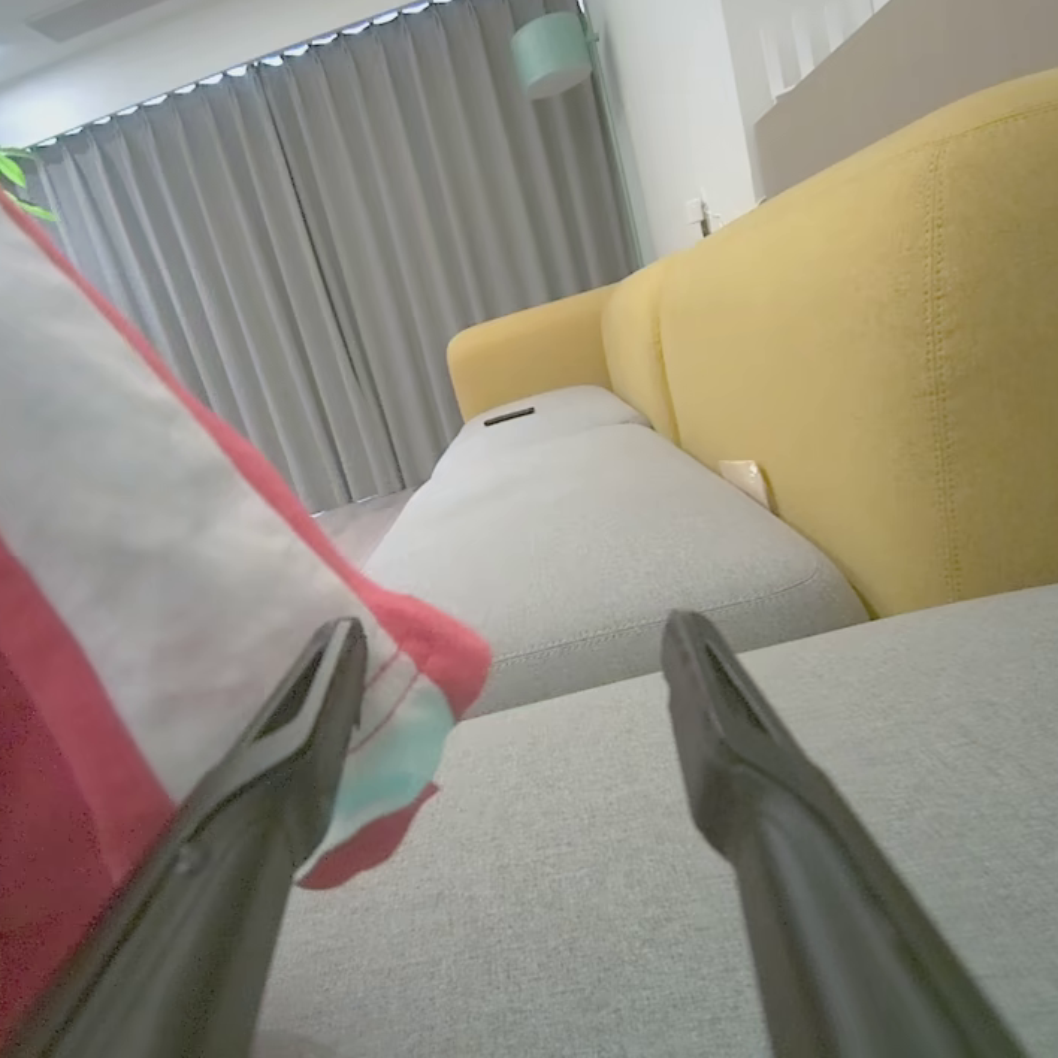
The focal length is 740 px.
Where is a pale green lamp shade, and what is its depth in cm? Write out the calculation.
Pixel: (546, 47)
Endpoints: (516, 64), (588, 46)
Size in the image = sqrt((588 - 516)**2 + (64 - 46)**2) = 74 px
Actual size ~ 28.7 cm
Distance from the camera = focal length * actual size / size in the image = 740 * 28.7 / 74 = 287.0 cm
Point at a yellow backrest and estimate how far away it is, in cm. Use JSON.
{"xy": [991, 335], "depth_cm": 50.3}
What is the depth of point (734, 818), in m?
0.081
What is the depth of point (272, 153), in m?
3.452
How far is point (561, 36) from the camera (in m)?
2.780
